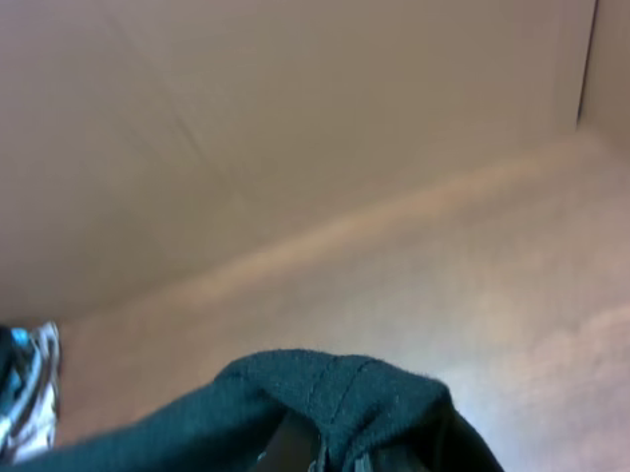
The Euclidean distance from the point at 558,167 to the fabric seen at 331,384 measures 839mm.
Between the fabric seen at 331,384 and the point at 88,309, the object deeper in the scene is the point at 88,309.
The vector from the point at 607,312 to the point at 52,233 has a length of 869mm.
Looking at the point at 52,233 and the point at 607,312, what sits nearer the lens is the point at 607,312.
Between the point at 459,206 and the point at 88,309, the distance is 765mm.
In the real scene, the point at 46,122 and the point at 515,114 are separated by 756mm, point to point.
